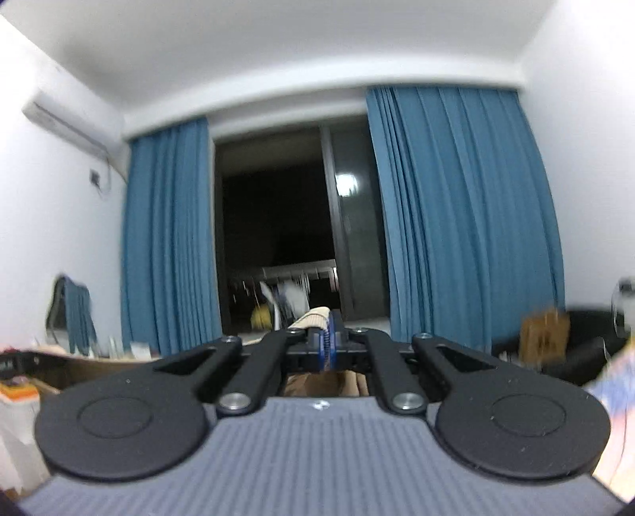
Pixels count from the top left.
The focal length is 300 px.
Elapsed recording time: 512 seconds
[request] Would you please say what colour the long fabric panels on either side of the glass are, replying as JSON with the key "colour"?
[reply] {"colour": "blue"}
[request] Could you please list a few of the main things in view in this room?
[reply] Curtains, window, air conditioner, hanging clothes, gripper
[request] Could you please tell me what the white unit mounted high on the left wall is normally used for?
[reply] It is an air conditioner, normally used to cool or heat the air in a room.
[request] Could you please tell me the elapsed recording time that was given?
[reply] 512 seconds
[request] Range to the point seen at 544,331? Answer in m. Return JSON.
[reply] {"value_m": 1.36}
